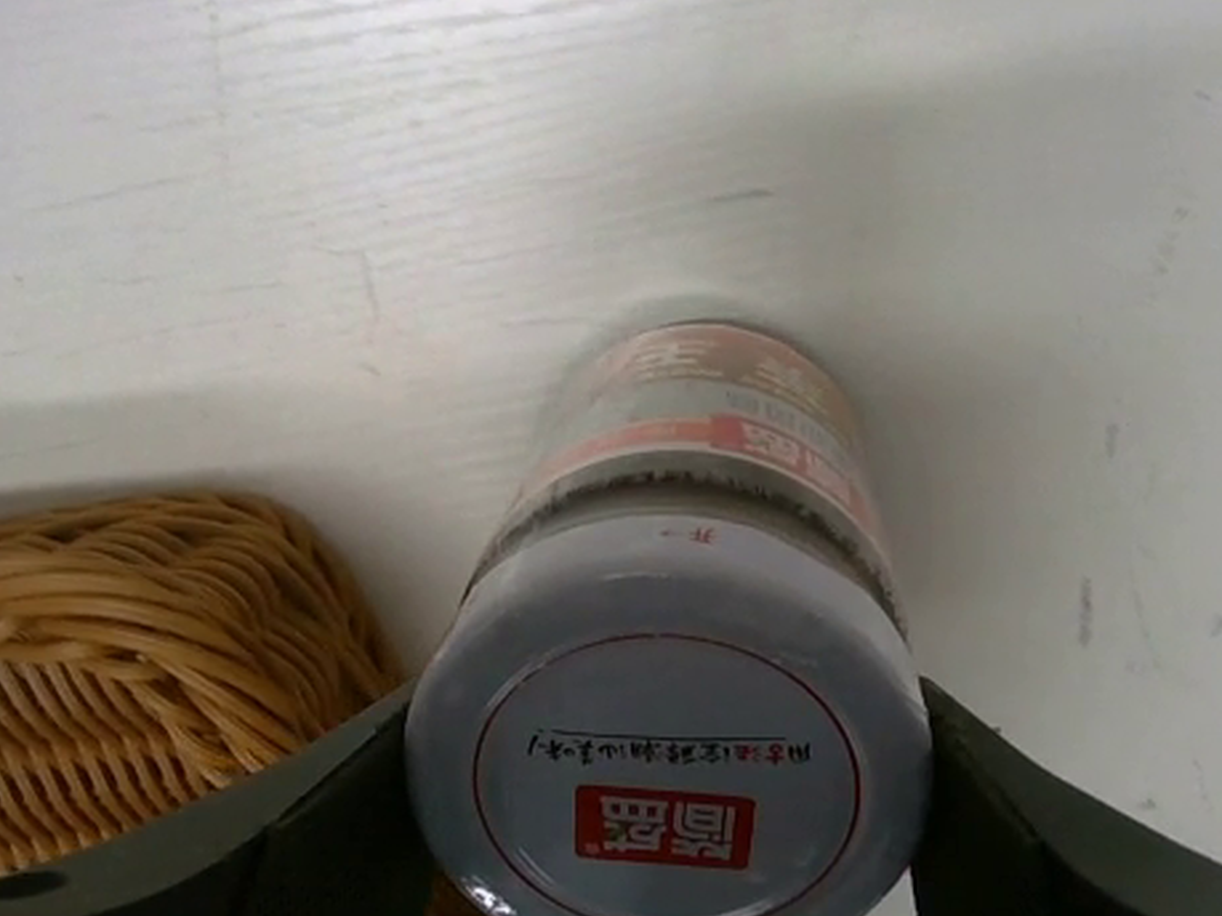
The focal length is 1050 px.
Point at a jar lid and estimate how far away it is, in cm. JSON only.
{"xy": [672, 725], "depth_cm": 11.5}
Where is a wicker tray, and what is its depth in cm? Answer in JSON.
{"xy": [86, 667], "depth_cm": 15.5}
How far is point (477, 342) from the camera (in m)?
0.19
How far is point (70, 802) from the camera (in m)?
0.24
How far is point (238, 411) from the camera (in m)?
0.20
